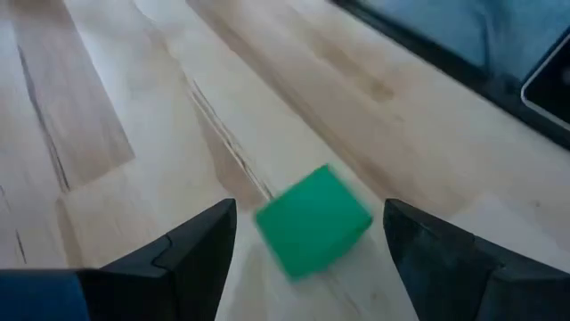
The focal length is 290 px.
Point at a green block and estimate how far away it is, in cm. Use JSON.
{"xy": [312, 221], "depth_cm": 10.8}
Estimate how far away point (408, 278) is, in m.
0.090
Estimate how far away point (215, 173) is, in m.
0.146
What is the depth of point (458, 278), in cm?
6.8
